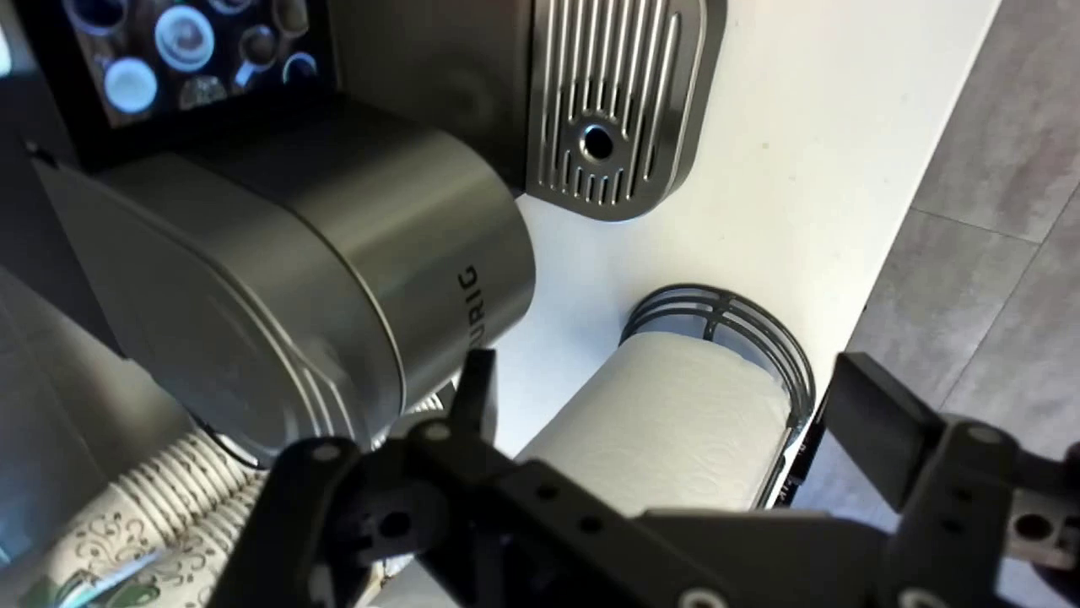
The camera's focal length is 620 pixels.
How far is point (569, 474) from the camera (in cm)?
34.5
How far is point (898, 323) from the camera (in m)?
1.25
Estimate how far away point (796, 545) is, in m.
0.09
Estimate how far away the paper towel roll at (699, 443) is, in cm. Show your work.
Actual size ~ 12.8 cm
Edges: (586, 385), (765, 478)
Apparent size = sqrt((765 - 586)**2 + (478 - 385)**2) = 202 px
Depth = focal length * actual size / apparent size = 620 * 12.8 / 202 = 39.3 cm
